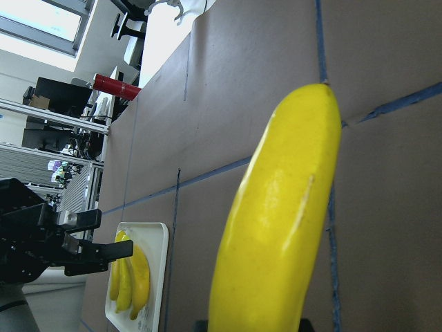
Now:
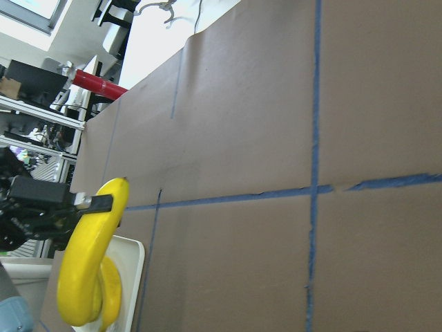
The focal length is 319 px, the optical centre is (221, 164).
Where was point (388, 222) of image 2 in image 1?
[406, 142]
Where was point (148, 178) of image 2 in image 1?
[167, 162]
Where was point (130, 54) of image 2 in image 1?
[145, 54]
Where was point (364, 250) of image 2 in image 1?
[383, 177]
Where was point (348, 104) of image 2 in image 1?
[354, 36]
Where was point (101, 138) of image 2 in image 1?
[124, 137]
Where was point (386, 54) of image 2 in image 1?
out of view
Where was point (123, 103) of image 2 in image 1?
[141, 99]
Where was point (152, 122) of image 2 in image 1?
[168, 109]
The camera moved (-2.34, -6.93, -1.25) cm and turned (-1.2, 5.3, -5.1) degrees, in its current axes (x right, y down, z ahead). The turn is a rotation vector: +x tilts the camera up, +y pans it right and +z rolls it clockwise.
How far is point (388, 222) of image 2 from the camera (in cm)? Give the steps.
Same point in image 1: (406, 142)
Lens distortion: small
Corrected for the turn = (406, 142) rotated by (1.2, -5.3, 5.1) degrees = (370, 151)
Parallax in y = 151 - 222 = -71 px
Pixels from centre = 151 - 164 = -13 px
Depth = (focal length * move down - pixels from centre * move ahead) / parallax = (319 * (-6.93) - (-13) * (-1.25)) / (-71) = (-2210.67 - 16.25) / (-71) = -2226.92 / (-71) = 31.4 cm
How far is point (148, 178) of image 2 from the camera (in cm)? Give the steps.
Same point in image 1: (167, 162)
Lens distortion: small
Corrected for the turn = (167, 162) rotated by (1.2, -5.3, 5.1) degrees = (137, 149)
Parallax in y = 149 - 178 = -29 px
Pixels from centre = 149 - 164 = -15 px
Depth = (focal length * move down - pixels from centre * move ahead) / parallax = (319 * (-6.93) - (-15) * (-1.25)) / (-29) = (-2210.67 - 18.75) / (-29) = -2229.42 / (-29) = 76.9 cm
